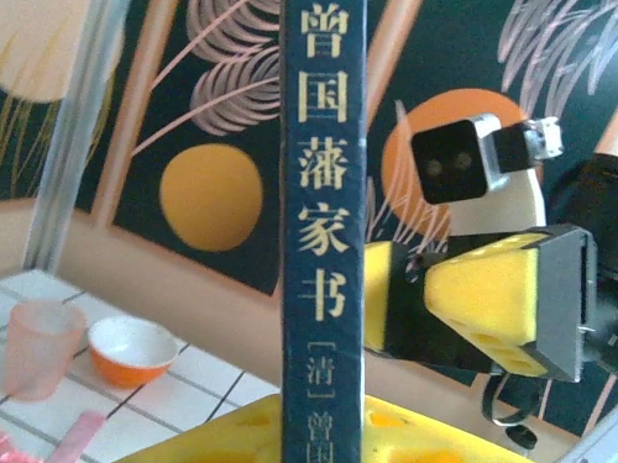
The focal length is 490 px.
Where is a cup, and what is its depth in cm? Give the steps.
Location: (46, 330)
Edge pixels: (38, 399), (49, 301)
Apparent span = √((49 - 38)² + (399 - 301)²) = 99 px
Actual span ≈ 11.1 cm
Depth = focal length · actual span / apparent span = 490 · 11.1 / 99 = 54.9 cm
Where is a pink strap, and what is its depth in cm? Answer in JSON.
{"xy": [63, 459], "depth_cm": 49.2}
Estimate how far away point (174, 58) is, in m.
0.777
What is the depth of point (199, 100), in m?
0.784
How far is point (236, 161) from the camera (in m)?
0.791
